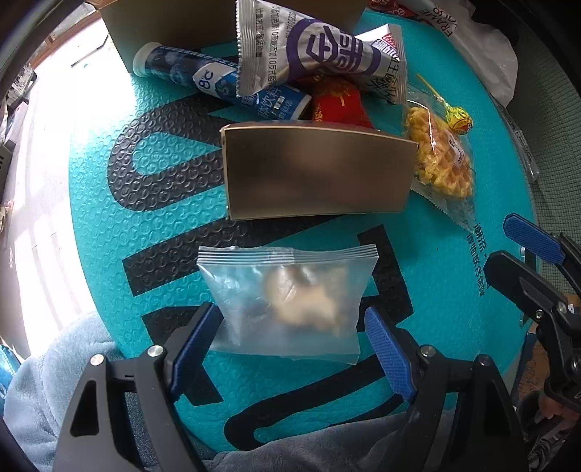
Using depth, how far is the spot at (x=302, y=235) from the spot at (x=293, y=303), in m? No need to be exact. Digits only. 0.04
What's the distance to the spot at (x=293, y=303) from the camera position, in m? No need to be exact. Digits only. 0.12
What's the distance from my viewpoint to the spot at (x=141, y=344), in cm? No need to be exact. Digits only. 11
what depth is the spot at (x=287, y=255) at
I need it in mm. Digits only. 116
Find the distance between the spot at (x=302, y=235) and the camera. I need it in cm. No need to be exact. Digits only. 13
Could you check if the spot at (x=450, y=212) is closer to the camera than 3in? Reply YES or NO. NO.
